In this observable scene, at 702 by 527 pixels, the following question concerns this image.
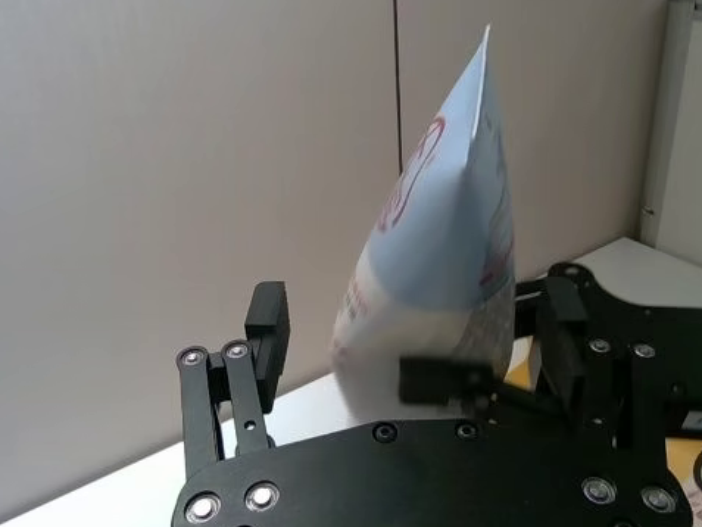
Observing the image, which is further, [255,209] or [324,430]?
[324,430]

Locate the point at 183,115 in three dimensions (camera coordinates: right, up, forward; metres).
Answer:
(-0.125, 0.111, 0.436)

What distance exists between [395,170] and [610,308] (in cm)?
40.6

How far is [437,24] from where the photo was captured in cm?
51.8

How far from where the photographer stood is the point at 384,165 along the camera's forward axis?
1.901ft

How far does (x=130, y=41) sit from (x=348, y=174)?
0.755ft

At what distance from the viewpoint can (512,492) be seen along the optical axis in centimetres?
12.2

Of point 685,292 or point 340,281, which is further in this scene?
point 685,292

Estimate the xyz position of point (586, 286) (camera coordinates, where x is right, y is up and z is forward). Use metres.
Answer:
(0.087, -0.008, 0.209)

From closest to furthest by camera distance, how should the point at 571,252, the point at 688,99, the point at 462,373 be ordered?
the point at 462,373, the point at 688,99, the point at 571,252

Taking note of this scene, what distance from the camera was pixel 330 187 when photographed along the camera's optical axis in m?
0.552

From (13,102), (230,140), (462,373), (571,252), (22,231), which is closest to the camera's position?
(462,373)

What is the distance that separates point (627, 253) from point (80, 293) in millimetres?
741

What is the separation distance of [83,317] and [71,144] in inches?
5.53

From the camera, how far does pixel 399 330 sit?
0.155m

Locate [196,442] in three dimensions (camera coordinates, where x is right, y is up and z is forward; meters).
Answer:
(-0.040, -0.046, 0.155)

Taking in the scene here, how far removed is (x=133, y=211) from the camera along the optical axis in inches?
17.79

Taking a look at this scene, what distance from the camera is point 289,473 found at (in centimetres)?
12.6

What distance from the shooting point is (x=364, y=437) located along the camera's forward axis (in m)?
0.134

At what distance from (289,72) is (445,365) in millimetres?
361

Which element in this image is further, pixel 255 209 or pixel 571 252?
pixel 571 252

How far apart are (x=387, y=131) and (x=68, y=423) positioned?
1.245 ft

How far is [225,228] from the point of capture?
19.96 inches
